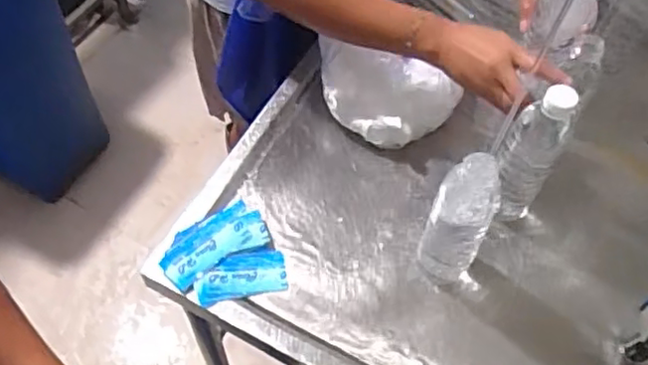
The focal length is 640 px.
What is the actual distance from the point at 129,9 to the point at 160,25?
10.4 cm

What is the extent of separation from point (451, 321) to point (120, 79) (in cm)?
171.0

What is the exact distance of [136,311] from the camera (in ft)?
5.198

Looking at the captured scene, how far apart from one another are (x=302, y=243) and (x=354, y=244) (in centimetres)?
6.3

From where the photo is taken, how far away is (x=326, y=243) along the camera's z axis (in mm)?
778

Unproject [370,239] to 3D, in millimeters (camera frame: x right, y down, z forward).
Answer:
(56, 69, 785)

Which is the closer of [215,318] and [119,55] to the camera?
[215,318]

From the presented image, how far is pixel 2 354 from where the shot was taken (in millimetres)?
423

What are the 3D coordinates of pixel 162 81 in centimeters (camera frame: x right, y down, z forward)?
(-53.7, -33.6, 212.5)

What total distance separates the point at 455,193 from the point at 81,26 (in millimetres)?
1756

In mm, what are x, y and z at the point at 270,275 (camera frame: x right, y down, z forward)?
(-63, 110, 751)

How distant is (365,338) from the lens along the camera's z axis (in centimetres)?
71.8

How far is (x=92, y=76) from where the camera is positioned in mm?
2124

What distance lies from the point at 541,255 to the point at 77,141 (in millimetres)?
1288

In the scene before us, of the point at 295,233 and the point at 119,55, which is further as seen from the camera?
the point at 119,55

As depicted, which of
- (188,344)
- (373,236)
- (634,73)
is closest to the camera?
(373,236)

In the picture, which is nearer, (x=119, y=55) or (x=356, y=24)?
(x=356, y=24)

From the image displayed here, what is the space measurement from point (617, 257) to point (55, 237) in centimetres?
137.1

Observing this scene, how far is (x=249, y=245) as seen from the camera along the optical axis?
2.497 ft

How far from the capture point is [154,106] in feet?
7.117

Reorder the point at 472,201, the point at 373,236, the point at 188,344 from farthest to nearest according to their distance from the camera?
the point at 188,344
the point at 373,236
the point at 472,201

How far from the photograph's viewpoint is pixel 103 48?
208.2 centimetres

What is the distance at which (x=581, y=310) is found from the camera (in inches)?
29.91
